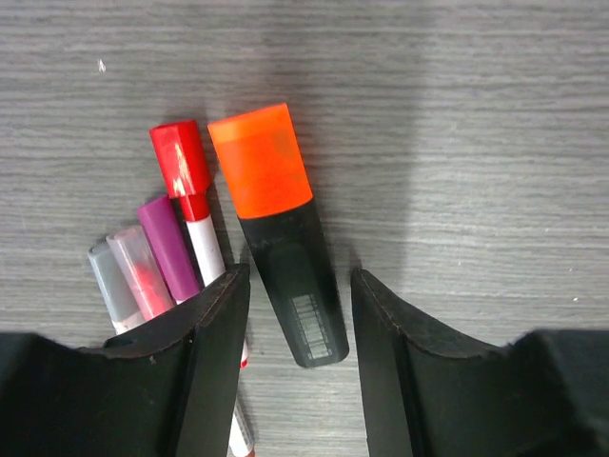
<question>Depth estimate for the purple pen cap located at x=157, y=216, please. Answer in cm.</question>
<answer>13.2 cm</answer>
<question>How wide does the orange pen cap located at x=254, y=143 measure? Answer in cm.</question>
<answer>2.5 cm</answer>
<question>In the actual world, the purple pen cap located at x=157, y=216 is how far from the orange pen cap located at x=254, y=143? Answer in cm.</question>
<answer>4.8 cm</answer>
